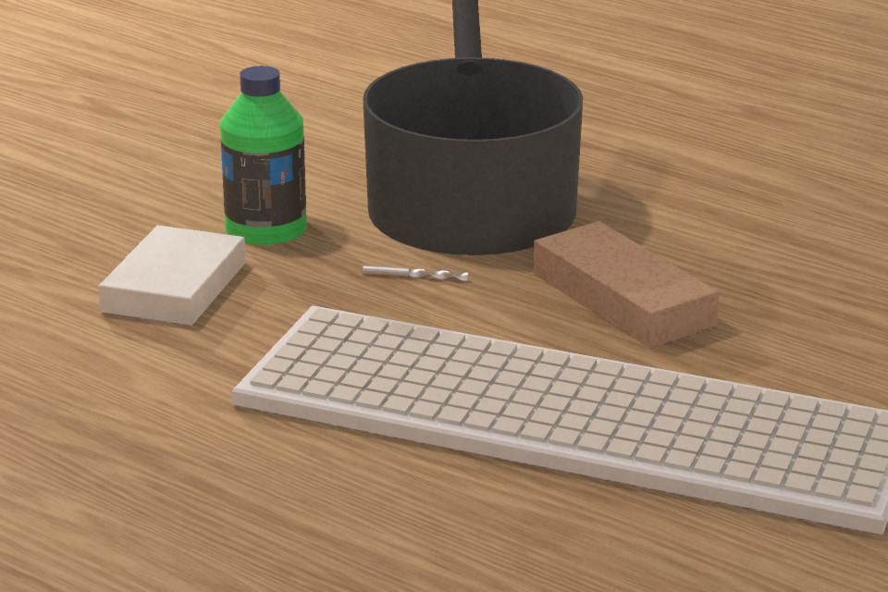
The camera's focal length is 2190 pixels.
Taking depth into account, what's the distance between the bottle at (263, 162) and the box at (626, 284)? A rough figure will do. 1 foot
Estimate the distance between the camera and the point at (750, 57). A rough figure will do. 7 feet
I want to know how far the point at (750, 57) is from the point at (844, 405). A rough figure will do. 2 feet
